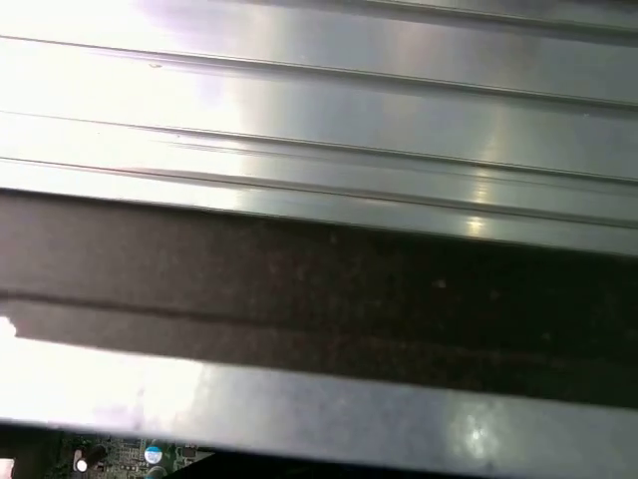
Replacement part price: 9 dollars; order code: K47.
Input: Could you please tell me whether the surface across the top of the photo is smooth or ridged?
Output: Ridged, with long grooves
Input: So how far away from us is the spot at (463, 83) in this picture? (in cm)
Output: 20.7 cm
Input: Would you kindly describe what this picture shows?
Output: A close view of a shiny, ridged silver metal surface above a dark band and a silver strip, with part of a circuit board visible at the bottom left.
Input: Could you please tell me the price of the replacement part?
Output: The replacement part costs 9 dollars.
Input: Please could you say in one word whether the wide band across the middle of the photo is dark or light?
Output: Dark
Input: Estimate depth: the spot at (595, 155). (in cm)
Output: 21.2 cm
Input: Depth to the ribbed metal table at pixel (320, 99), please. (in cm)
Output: 20.9 cm
